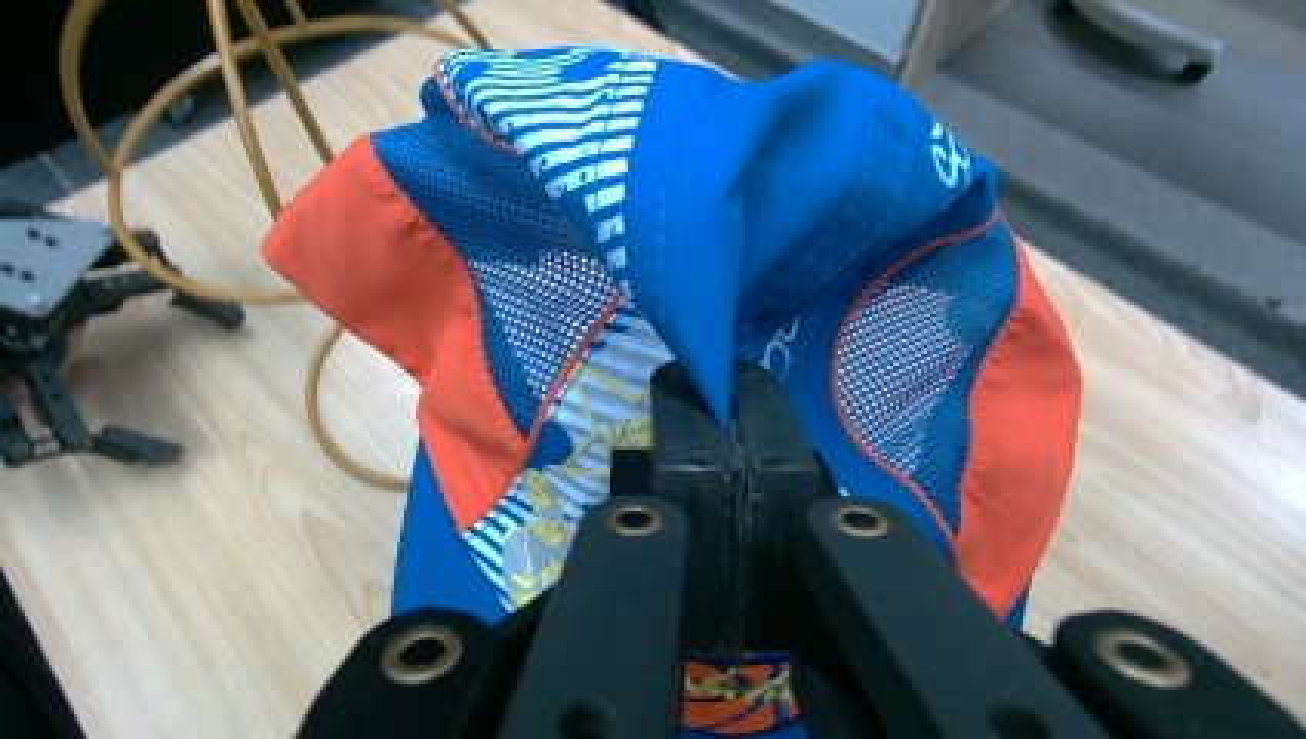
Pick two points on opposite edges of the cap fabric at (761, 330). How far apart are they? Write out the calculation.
Actual span ≈ 15.2 cm
Edge pixels: (362, 336), (1062, 327)
Apparent span = sqrt((1062 - 362)^2 + (336 - 327)^2) = 700 px
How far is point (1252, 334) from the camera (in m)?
1.175
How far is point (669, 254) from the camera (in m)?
0.094
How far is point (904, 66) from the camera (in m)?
1.472
